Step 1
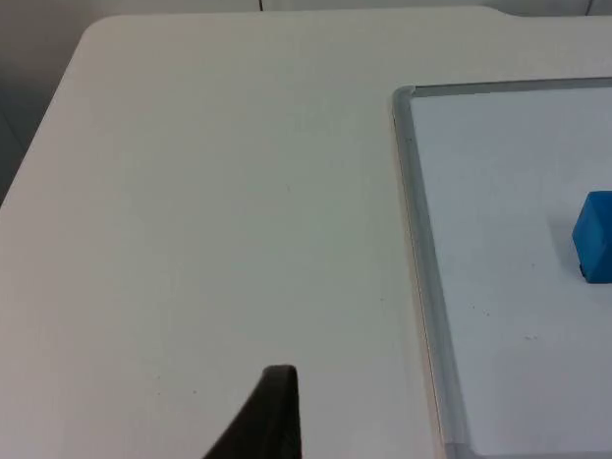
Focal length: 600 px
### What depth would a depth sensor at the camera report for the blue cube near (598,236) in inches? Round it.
17 inches

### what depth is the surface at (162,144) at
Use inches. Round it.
23 inches

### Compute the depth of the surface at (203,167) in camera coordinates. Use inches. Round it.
22 inches

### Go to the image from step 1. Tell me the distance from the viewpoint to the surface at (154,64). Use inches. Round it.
26 inches

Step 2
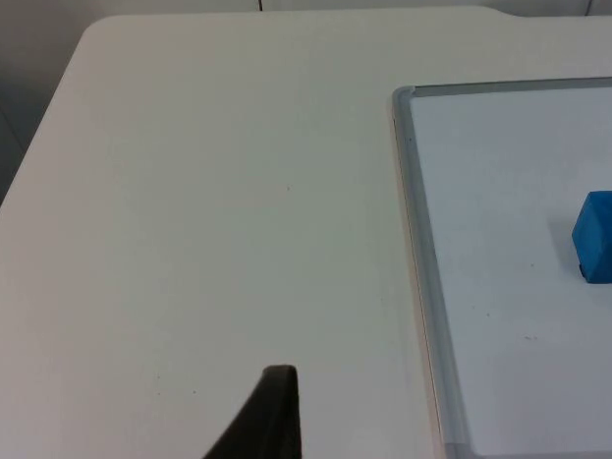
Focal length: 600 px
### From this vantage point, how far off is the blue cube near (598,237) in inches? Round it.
17 inches

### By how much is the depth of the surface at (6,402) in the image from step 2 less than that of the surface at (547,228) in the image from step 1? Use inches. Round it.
3 inches

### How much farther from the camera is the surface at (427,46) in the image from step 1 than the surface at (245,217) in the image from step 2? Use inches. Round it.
6 inches

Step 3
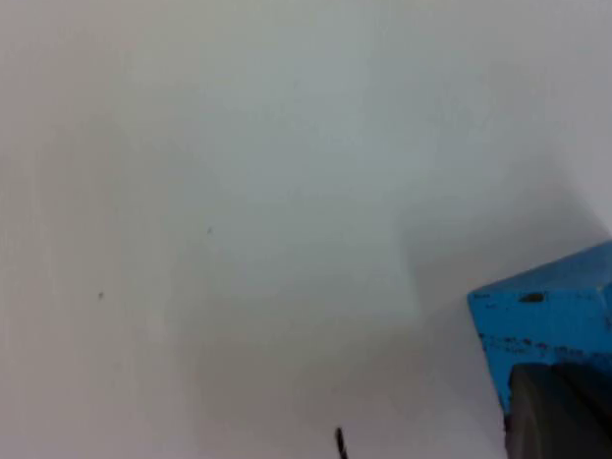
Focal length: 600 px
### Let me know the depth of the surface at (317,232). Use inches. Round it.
6 inches

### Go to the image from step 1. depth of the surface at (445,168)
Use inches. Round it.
21 inches

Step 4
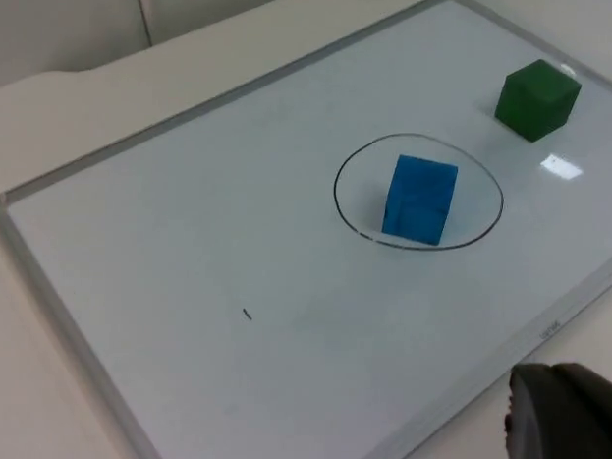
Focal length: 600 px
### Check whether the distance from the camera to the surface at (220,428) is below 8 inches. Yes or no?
no

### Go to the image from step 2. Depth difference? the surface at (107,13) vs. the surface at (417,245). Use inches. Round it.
10 inches

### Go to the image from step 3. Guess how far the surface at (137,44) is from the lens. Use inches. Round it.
6 inches

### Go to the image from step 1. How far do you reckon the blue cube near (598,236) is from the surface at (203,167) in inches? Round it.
13 inches

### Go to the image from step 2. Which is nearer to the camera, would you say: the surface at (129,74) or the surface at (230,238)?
the surface at (230,238)

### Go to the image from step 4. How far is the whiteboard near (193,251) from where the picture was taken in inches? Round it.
20 inches

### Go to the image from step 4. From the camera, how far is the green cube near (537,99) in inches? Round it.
22 inches

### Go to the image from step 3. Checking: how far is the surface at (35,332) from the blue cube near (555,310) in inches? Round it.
4 inches

